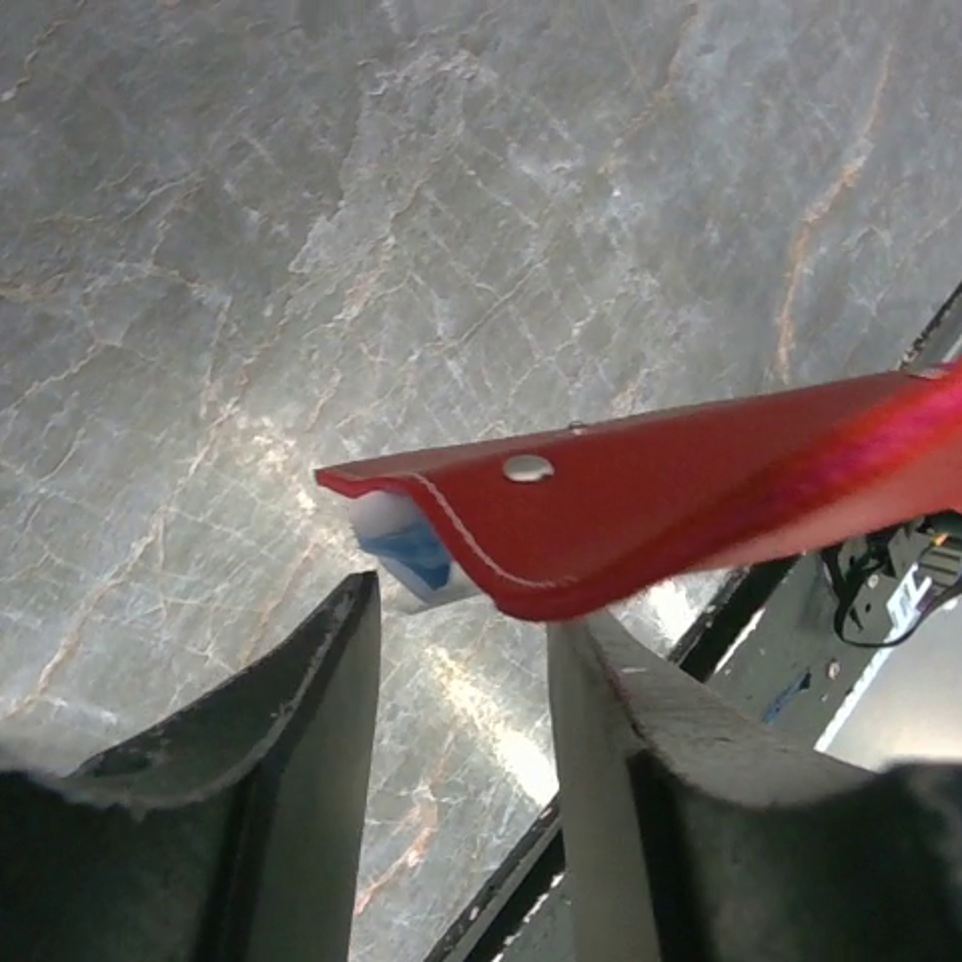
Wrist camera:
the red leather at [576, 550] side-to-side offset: 13 millimeters right
